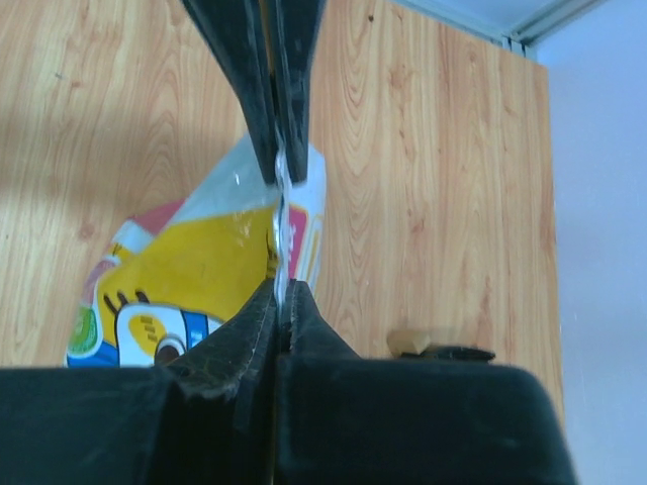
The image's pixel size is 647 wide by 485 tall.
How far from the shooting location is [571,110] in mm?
639

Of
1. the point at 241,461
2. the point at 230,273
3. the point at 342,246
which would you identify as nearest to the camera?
the point at 241,461

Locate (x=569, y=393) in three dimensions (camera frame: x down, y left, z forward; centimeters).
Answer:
(19.7, -31.9, 58.2)

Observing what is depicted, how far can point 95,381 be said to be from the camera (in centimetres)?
3.3

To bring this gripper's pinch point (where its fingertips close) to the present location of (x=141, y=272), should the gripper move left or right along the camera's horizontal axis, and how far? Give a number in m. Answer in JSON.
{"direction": "left", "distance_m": 0.067}

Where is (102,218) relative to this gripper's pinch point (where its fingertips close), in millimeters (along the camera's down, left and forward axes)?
(-38, 175, 212)

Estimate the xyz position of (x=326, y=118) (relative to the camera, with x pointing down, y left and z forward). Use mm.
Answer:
(-138, -2, 482)

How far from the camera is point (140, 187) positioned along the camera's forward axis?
37.9 cm

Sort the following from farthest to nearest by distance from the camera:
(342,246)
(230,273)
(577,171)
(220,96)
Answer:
(577,171) → (342,246) → (220,96) → (230,273)

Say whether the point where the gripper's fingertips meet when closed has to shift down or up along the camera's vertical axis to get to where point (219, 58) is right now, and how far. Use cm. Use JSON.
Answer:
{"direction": "up", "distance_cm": 6.1}

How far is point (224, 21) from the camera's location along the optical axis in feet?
0.309

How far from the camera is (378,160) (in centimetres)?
50.7

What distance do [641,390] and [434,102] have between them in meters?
0.414

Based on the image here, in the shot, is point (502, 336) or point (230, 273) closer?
point (230, 273)

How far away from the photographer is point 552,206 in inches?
25.05

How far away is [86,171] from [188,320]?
0.245 metres

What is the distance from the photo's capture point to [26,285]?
0.328 m

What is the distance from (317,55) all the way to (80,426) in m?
0.512

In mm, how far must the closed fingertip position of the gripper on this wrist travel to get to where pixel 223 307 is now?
41

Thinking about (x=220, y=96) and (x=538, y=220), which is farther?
(x=538, y=220)

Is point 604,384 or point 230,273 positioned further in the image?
point 604,384

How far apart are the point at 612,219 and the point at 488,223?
0.501 feet

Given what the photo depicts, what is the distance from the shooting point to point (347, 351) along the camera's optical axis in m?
0.087

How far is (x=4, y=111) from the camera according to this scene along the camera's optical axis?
337 mm

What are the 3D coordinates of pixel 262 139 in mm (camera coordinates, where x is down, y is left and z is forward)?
(-28, 17, 119)

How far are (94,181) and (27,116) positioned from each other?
0.243ft

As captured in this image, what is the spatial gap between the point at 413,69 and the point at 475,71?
0.109 m
